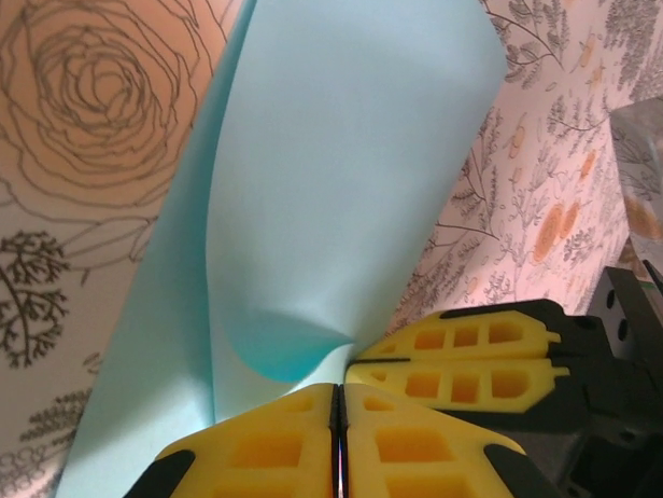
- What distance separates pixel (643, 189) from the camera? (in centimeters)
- approximately 9 centimeters
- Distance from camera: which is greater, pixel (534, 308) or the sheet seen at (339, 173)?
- pixel (534, 308)
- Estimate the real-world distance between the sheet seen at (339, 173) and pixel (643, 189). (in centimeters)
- approximately 7 centimeters
